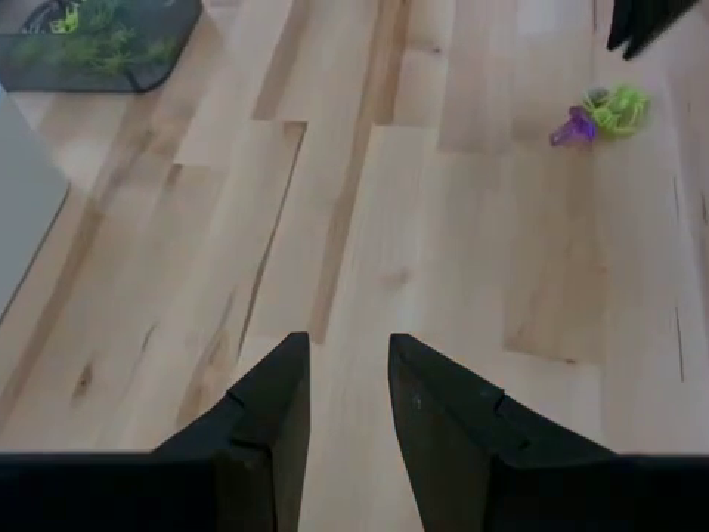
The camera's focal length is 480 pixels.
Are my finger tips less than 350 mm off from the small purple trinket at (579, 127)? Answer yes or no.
Yes
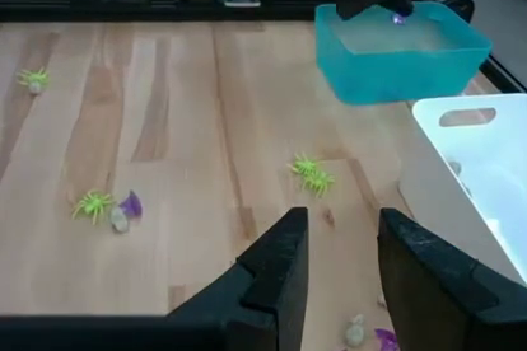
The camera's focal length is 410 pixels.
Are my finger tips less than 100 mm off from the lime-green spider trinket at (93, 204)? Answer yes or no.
No
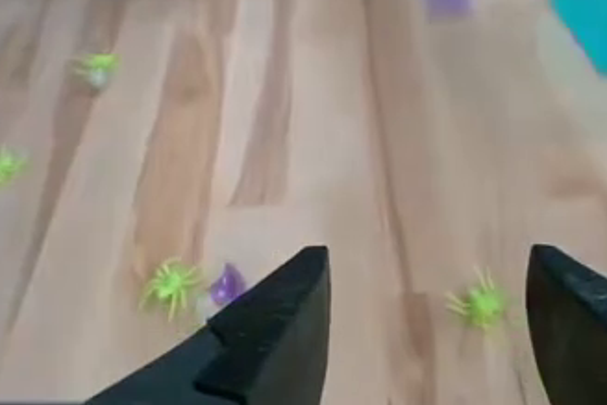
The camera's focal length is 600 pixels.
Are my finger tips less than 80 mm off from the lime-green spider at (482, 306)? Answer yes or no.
No
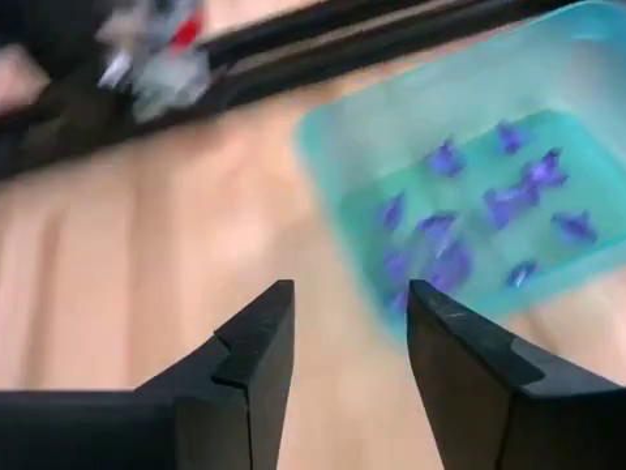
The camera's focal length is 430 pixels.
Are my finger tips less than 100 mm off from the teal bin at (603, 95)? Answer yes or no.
No
